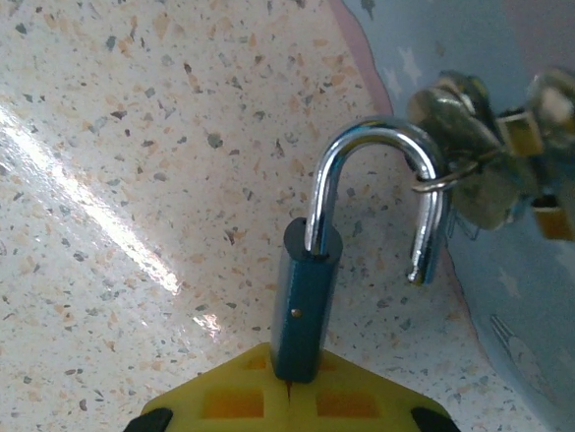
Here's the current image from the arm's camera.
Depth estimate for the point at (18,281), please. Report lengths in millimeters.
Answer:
99 millimeters
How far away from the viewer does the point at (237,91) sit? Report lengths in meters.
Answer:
0.090 meters
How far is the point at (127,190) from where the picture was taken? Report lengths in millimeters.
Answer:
94 millimeters
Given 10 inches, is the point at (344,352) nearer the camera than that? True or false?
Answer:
true
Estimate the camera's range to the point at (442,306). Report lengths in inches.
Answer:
4.3 inches
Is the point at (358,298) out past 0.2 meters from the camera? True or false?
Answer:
false
